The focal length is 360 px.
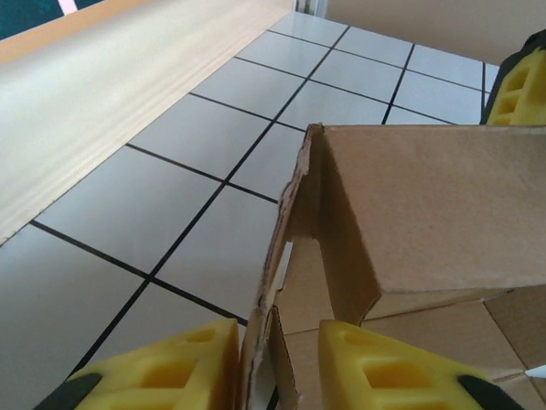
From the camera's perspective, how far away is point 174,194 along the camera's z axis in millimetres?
279

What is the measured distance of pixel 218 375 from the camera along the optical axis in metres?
0.07

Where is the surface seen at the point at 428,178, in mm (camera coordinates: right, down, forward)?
(45, -8, 105)

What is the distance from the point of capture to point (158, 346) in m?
0.08

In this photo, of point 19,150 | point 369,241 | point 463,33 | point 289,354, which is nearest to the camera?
point 369,241

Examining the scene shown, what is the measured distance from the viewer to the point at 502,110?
6.50 inches

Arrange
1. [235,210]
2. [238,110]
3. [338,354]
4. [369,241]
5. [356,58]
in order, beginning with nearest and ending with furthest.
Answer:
[338,354] → [369,241] → [235,210] → [238,110] → [356,58]

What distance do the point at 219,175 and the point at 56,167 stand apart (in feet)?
0.39

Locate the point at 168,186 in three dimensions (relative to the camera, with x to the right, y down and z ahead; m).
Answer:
(-0.082, -0.015, 0.284)

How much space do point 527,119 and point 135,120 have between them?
28.3 centimetres

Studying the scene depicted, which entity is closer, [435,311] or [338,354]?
[338,354]

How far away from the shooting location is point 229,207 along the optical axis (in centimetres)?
27.6

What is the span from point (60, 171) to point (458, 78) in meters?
0.47

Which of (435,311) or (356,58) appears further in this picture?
(356,58)

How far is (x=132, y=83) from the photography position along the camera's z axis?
29.6cm

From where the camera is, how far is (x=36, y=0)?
0.20 meters

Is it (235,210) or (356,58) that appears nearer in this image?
(235,210)

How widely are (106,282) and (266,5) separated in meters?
0.42

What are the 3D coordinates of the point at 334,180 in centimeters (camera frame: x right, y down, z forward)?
(1.9, -0.8, 11.3)

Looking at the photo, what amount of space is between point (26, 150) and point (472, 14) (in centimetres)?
57.2

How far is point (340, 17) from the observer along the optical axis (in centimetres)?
58.6

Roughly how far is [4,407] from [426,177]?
21.6 cm

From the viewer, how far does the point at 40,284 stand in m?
0.22
